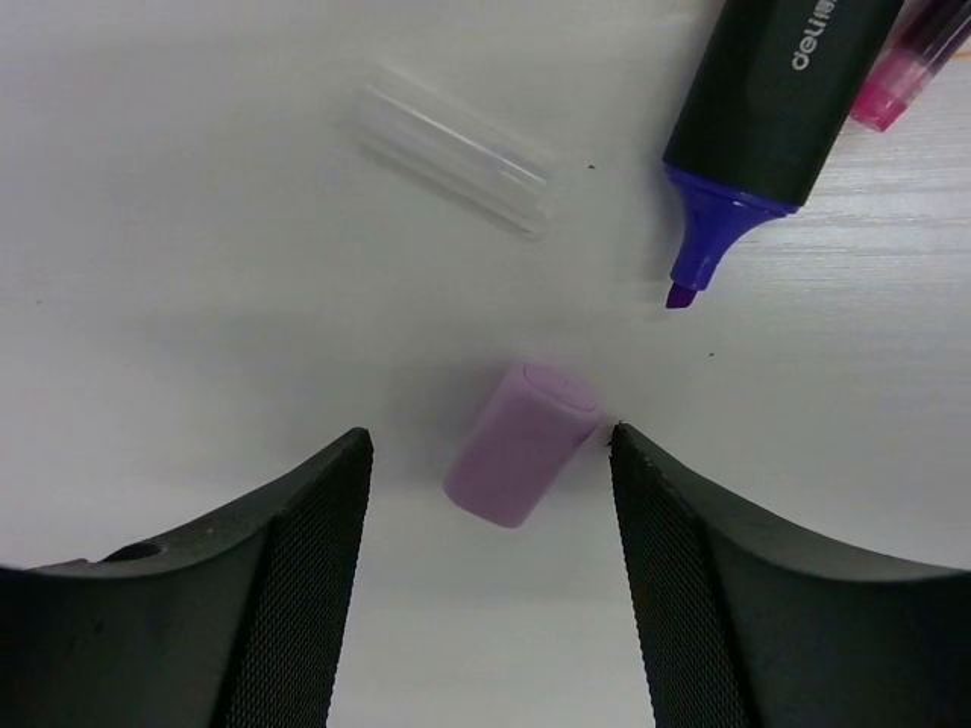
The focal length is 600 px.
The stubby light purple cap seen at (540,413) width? It's about 2.3 centimeters across.
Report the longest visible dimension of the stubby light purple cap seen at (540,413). close to 4.2 centimeters
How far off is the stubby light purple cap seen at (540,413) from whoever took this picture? I'd say 13.3 centimeters.
